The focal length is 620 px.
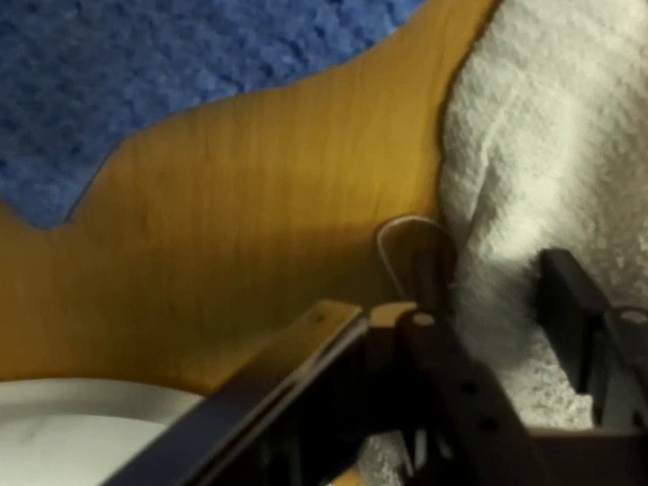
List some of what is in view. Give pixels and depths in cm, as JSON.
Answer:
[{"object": "wood-toned worktop", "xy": [232, 244], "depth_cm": 17.0}, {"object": "white plate", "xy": [22, 465], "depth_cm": 21.8}]

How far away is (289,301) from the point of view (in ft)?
0.599

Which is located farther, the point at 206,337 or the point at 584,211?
the point at 206,337

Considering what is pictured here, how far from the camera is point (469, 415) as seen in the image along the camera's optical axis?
0.282 feet

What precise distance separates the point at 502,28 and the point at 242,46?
5.8cm

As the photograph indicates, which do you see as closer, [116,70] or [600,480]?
[600,480]

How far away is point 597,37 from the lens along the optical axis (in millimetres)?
130

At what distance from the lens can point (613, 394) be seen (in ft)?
0.351

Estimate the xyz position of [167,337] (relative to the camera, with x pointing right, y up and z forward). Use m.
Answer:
(-0.046, -0.028, 0.191)

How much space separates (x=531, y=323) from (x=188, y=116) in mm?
99

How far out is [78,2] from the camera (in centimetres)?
13.3

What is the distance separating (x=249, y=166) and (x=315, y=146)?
0.017 metres

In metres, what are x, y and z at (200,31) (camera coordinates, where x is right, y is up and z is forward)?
(-0.026, 0.045, 0.136)

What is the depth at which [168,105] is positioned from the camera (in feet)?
0.472

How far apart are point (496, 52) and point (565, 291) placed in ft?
0.184

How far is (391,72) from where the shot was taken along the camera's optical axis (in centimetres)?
14.1

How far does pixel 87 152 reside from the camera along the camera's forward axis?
151mm

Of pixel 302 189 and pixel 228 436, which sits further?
pixel 302 189
